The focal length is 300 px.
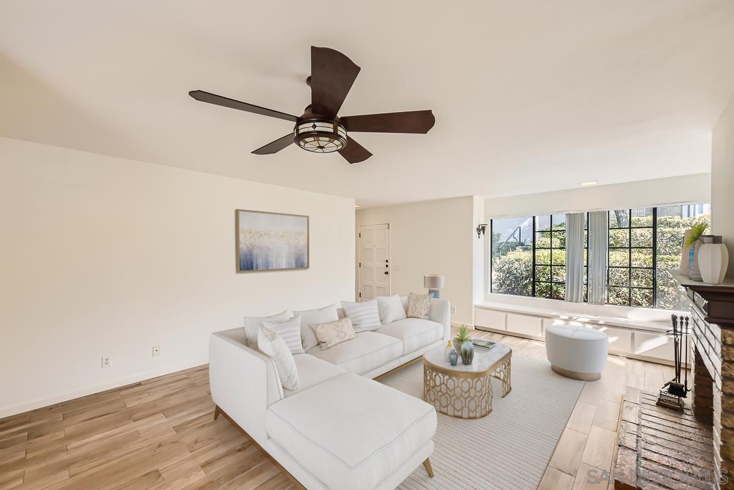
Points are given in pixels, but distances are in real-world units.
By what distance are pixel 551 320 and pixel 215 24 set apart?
5458mm

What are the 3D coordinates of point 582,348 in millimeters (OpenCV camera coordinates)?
(2447, 1180, 3459)

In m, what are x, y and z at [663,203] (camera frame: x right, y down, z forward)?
(4.19, -0.58, 4.29)

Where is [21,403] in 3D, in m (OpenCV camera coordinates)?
(-3.19, 1.46, 2.80)

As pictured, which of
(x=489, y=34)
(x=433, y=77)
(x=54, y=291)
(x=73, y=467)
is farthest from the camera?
(x=54, y=291)

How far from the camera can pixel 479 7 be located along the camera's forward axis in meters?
1.24

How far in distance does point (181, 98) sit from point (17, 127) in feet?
5.78

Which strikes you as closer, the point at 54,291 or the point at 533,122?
the point at 533,122

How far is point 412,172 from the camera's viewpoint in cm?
390

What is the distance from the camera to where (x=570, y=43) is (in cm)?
146

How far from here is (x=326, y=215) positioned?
5.57 metres

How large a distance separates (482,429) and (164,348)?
358 centimetres

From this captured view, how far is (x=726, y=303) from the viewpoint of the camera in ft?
5.30

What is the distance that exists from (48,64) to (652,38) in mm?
3067

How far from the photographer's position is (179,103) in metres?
2.06

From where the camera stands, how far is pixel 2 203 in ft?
8.97

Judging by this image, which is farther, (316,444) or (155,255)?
(155,255)

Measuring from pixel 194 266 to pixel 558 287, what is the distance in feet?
19.0

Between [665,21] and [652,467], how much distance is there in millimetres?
2463

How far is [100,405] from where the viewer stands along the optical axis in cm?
295

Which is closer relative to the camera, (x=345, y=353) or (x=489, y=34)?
(x=489, y=34)

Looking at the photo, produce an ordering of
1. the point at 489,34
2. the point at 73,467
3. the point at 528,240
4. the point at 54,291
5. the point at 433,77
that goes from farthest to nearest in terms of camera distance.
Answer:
the point at 528,240, the point at 54,291, the point at 73,467, the point at 433,77, the point at 489,34

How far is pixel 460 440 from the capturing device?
2428 mm
